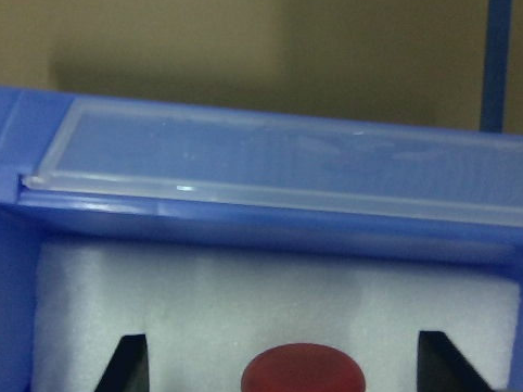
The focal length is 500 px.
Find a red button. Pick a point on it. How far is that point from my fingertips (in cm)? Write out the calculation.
Where the fingertips would meet: at (279, 351), depth ≈ 16.0 cm
Red button: at (304, 386), depth ≈ 14.9 cm
Ahead = object depth - fingertip depth = 14.9 - 16.0 = -1.1 cm
Right of the fingertips ≈ 0.6 cm
Down from the fingertips ≈ 0.6 cm
Straight-line distance = sqrt(ahead^2 + right^2 + down^2) = sqrt((-1.1)^2 + 0.6^2 + 0.6^2) = 1.4 cm
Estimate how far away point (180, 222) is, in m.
0.143
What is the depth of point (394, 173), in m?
0.147
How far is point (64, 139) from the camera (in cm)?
14.0
